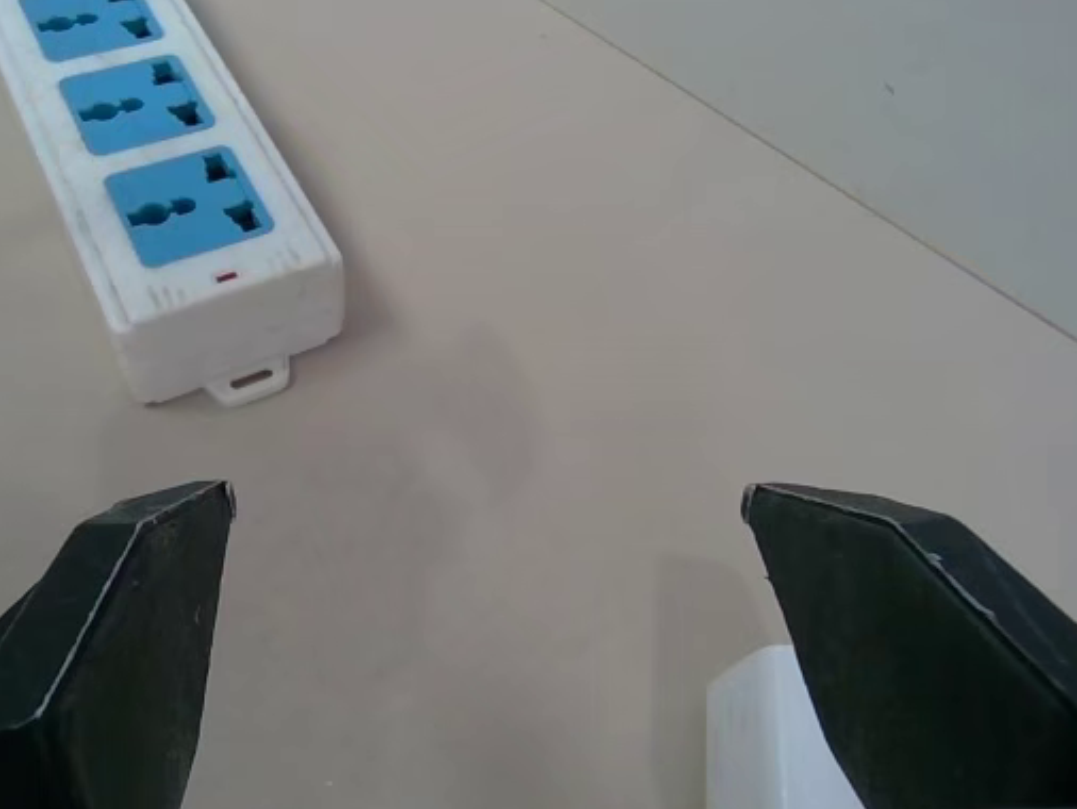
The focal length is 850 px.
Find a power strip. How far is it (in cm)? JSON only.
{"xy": [209, 260], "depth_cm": 19.3}
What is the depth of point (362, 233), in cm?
24.1
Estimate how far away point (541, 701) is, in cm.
17.2
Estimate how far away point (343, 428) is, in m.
0.20
